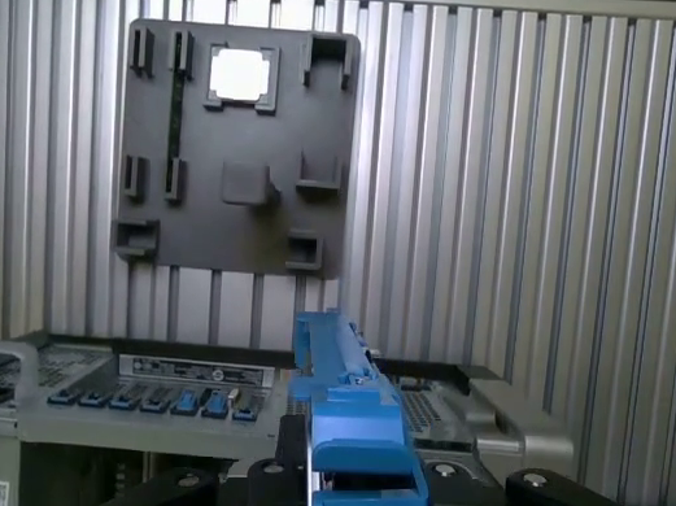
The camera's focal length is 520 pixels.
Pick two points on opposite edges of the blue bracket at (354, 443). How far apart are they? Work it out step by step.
Physical size ≈ 2.2 cm
Edge pixels: (309, 451), (408, 434)
Apparent size = √((408 − 309)² + (451 − 434)²) = 100 px
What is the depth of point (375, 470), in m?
0.108
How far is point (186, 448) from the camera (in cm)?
31.0
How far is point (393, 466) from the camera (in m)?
0.107
